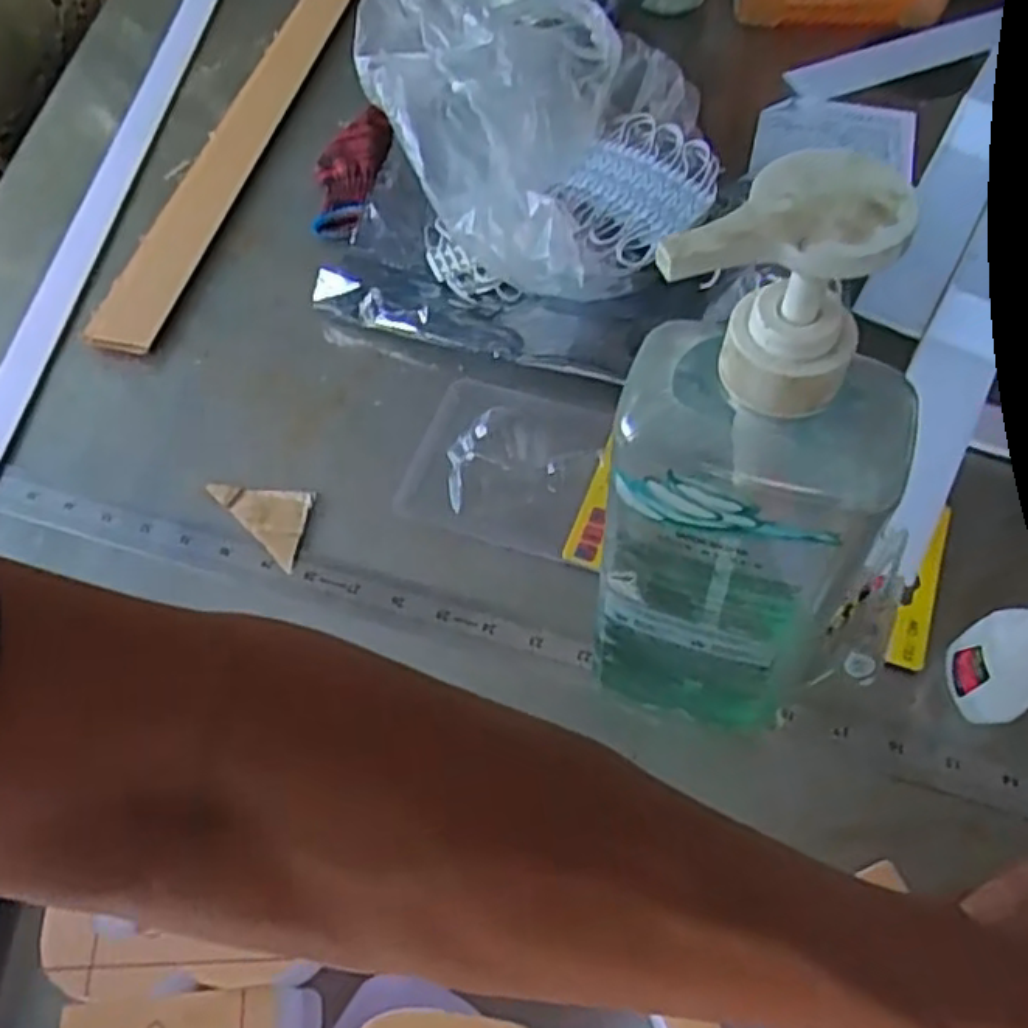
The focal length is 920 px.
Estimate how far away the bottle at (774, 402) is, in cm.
33.2
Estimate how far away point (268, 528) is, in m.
0.516
